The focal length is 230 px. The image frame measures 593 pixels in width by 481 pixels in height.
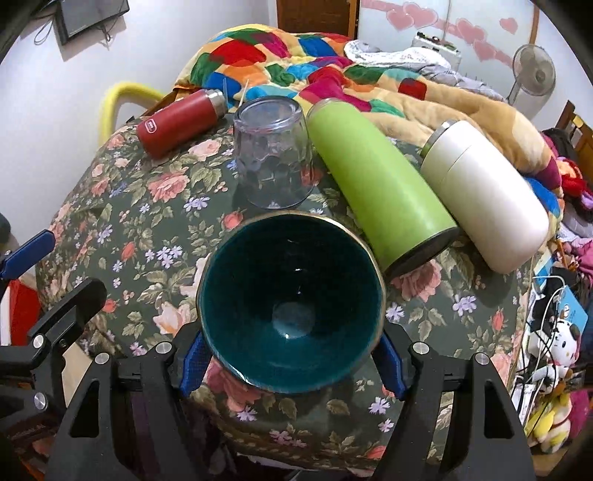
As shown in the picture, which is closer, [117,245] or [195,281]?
[195,281]

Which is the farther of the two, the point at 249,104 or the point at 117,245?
the point at 117,245

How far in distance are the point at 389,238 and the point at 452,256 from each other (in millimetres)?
95

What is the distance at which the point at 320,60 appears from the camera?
0.59 meters

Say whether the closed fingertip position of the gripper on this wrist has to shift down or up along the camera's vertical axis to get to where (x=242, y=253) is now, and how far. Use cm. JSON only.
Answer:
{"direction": "up", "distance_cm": 3.2}

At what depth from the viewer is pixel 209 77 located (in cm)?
49.4

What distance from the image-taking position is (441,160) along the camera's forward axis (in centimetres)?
15.5

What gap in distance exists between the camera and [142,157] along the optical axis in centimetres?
27.4

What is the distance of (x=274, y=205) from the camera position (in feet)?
0.68

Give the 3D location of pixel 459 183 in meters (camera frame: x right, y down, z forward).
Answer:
(0.143, -0.051, 0.148)

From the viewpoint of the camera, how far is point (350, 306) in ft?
0.35

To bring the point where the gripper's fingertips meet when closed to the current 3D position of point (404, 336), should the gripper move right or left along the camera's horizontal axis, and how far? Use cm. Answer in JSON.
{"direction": "right", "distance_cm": 4.7}

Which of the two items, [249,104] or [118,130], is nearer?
[249,104]

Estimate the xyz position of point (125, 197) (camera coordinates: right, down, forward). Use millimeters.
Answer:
(-215, -63, 241)

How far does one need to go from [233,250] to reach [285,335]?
62 millimetres

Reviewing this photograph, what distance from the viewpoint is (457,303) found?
0.15 metres

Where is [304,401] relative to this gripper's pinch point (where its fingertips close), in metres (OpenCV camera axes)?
(0.009, 0.074, 0.005)

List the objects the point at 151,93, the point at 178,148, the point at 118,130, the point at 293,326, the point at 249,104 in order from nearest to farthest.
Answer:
the point at 293,326
the point at 249,104
the point at 178,148
the point at 118,130
the point at 151,93

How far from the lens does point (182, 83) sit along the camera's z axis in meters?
0.60

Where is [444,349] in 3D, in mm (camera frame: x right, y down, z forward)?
(125, 84, 139)

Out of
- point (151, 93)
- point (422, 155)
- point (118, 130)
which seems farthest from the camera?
point (151, 93)

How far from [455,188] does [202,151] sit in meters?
0.28

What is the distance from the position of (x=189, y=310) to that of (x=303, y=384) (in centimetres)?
13.0

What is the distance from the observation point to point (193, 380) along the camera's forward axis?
6.8 cm

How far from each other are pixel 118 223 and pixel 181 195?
0.09 metres

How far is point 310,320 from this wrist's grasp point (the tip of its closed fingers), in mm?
15

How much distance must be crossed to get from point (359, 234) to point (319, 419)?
152 millimetres
